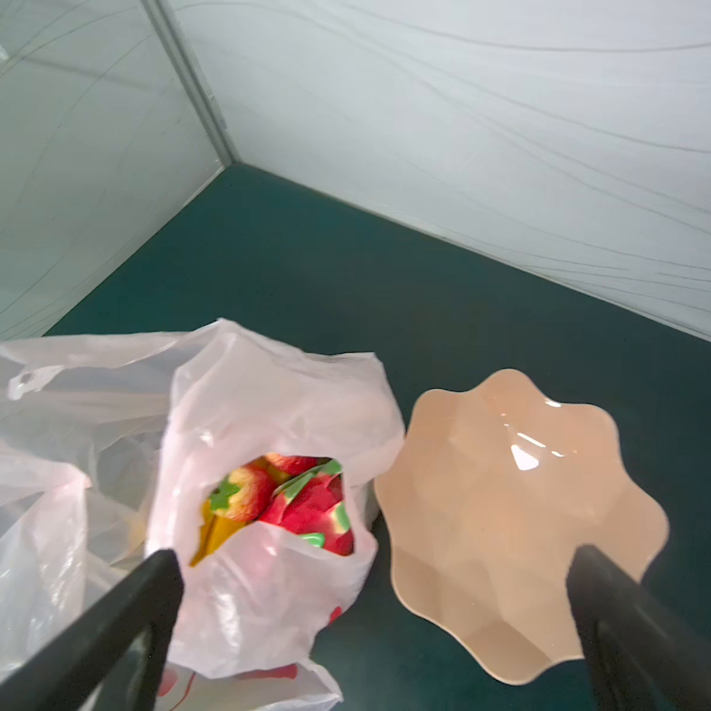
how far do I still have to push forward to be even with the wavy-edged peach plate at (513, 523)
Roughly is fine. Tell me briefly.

Looks like 24 cm.

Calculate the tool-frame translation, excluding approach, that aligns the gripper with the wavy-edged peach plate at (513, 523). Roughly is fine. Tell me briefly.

It's 16 cm to the right and 25 cm down.

